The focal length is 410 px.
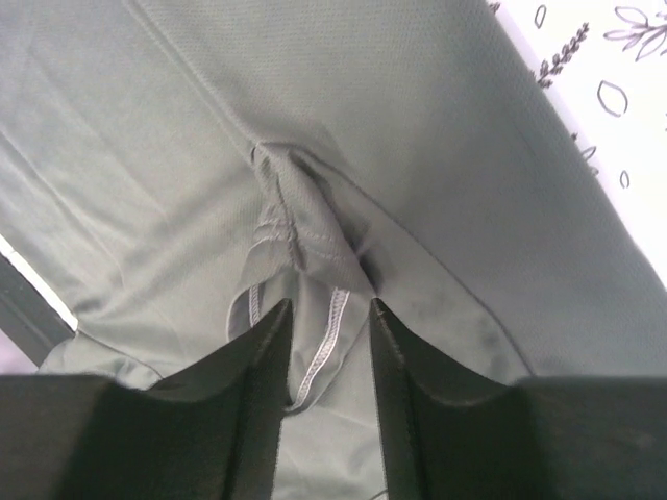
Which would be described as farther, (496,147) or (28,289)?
(28,289)

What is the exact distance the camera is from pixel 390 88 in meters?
0.13

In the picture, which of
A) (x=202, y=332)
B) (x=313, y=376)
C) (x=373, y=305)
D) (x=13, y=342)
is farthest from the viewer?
(x=13, y=342)

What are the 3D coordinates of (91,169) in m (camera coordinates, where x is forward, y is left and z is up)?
(0.221, 0.132, 0.046)

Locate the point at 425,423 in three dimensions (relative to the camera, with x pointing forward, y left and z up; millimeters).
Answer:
(61, -14, -25)

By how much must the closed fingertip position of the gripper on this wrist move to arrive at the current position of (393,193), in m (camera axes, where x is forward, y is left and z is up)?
(0.002, -0.023, 0.042)

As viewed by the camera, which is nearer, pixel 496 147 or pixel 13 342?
pixel 496 147

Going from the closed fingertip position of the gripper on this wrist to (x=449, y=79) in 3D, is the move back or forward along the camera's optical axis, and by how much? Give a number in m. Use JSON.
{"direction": "back", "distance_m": 0.025}

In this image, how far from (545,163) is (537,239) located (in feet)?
0.09

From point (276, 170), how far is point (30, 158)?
0.18 m

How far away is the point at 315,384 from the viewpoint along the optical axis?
225 mm

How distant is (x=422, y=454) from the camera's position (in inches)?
2.48

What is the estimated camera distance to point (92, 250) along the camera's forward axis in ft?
0.86

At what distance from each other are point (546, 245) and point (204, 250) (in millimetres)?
158

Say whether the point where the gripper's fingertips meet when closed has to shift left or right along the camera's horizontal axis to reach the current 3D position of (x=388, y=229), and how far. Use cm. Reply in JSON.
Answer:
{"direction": "right", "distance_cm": 2.2}

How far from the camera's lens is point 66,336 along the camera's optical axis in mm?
349

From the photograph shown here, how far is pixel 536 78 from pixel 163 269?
0.21 meters

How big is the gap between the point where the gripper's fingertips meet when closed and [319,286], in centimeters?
3.6

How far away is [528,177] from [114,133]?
187 millimetres

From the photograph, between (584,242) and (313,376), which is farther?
(313,376)

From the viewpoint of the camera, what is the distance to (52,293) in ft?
1.04

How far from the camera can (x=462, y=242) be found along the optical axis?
14.8 centimetres

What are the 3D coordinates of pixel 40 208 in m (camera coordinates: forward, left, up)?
(0.264, 0.191, 0.030)

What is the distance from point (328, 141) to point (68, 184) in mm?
176

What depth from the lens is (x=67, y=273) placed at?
291 mm

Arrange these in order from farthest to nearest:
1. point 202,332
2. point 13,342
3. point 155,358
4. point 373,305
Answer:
point 13,342
point 155,358
point 202,332
point 373,305

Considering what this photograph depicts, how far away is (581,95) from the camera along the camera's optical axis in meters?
0.11
